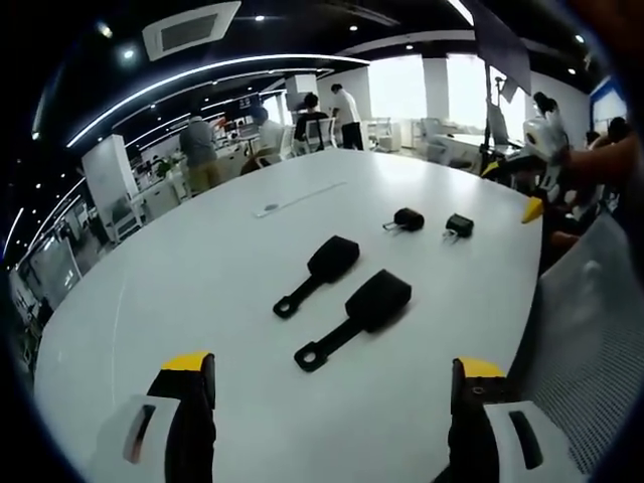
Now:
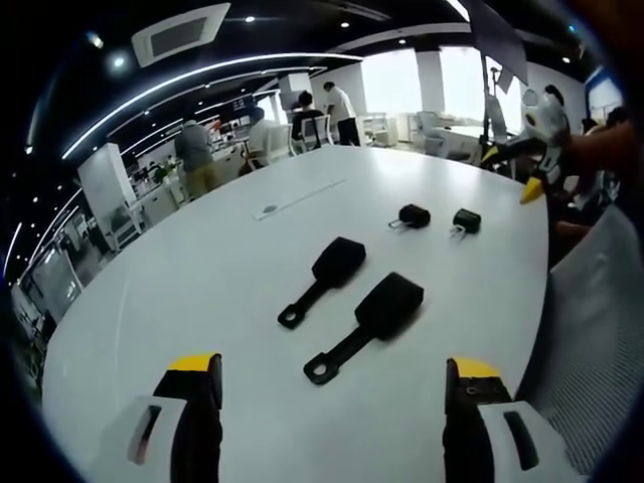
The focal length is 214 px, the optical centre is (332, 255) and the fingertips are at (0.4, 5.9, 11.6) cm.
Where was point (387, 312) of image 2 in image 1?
[376, 307]
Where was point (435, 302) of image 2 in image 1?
[423, 301]
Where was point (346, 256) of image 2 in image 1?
[341, 253]
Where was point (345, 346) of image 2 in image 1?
[335, 336]
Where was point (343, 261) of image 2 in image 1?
[338, 258]
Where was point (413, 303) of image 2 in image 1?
[401, 299]
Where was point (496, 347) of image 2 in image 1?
[482, 345]
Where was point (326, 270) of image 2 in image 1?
[321, 266]
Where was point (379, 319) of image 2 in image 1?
[368, 313]
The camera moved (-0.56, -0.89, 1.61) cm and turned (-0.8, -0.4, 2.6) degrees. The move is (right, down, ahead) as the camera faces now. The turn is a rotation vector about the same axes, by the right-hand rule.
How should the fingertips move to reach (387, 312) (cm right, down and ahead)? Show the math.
Same point in image 1: (376, 307)
Lens distortion: too large to triangulate
Estimated depth ≈ 22.0 cm
Right of the camera ≈ 6.0 cm
Down from the camera ≈ 6.2 cm
From the fingertips = (right, down, depth) − fingertips = (6.0, 6.2, 22.0) − (0.4, 5.9, 11.6) = (5.6, 0.3, 10.4) cm
Between the fingers? no
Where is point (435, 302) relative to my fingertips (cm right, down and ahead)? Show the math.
Same point in image 1: (423, 301)
Lens distortion: small
Corrected for the turn = (423, 301) rotated by (0.8, 0.4, -2.6) degrees = (426, 294)
Parallax in x = 426 − 435 = -9 px, too small to triangulate
Estimated depth ≈ 24.9 cm
Right of the camera ≈ 13.3 cm
Down from the camera ≈ 6.1 cm
From the fingertips = (right, down, depth) − fingertips = (13.3, 6.1, 24.9) − (0.4, 5.9, 11.6) = (12.9, 0.2, 13.3) cm
Between the fingers? no
